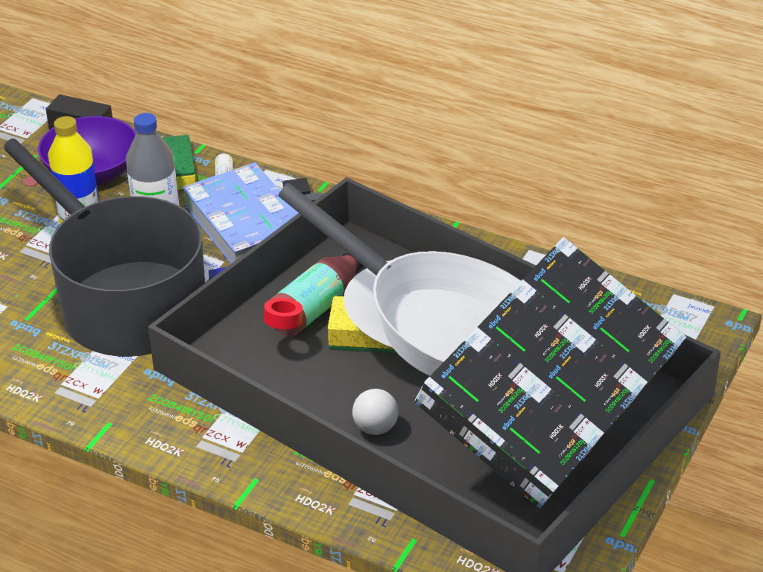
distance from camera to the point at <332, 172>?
It's 3.0 m away.

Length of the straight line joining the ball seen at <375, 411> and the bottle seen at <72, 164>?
approx 0.6 m

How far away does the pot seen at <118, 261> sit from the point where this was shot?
Depth: 2.4 m.

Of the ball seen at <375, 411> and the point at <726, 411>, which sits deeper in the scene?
The point at <726, 411> lies farther out.

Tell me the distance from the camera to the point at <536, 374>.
I'd say 2.0 m.

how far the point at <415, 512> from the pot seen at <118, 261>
About 0.6 m apart.

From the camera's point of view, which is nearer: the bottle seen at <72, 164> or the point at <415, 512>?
The point at <415, 512> is nearer the lens.

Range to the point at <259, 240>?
The depth is 2.4 m.

